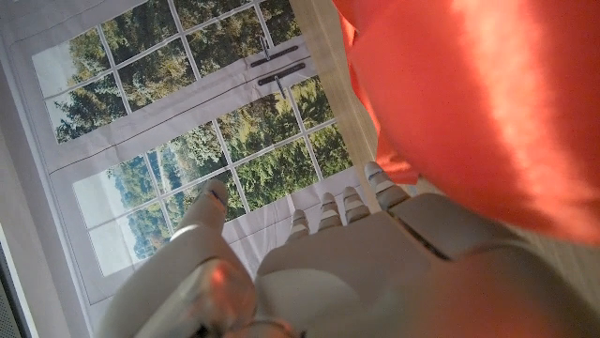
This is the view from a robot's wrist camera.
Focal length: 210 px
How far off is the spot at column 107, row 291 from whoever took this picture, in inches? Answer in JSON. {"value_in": 20.6}
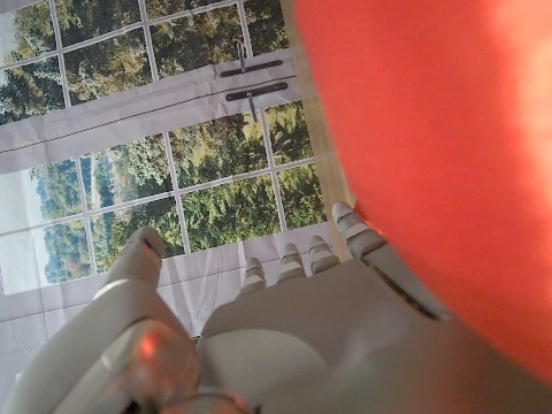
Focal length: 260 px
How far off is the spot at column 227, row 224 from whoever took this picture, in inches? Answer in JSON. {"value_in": 19.8}
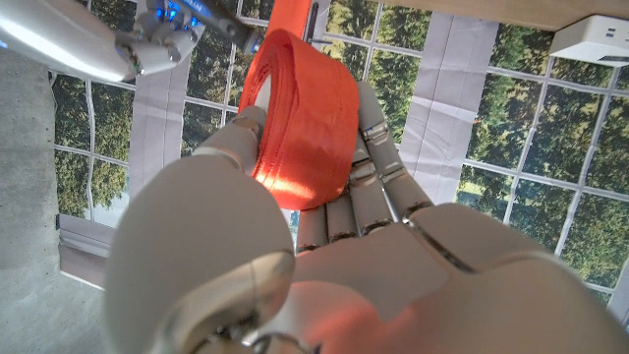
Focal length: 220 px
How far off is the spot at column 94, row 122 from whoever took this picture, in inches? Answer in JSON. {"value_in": 24.6}
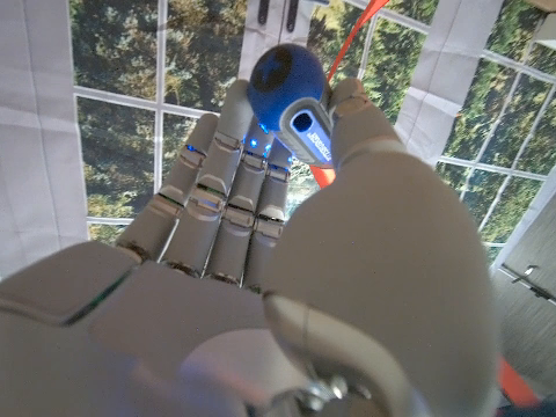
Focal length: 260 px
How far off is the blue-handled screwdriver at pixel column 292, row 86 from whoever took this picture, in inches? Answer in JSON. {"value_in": 4.0}
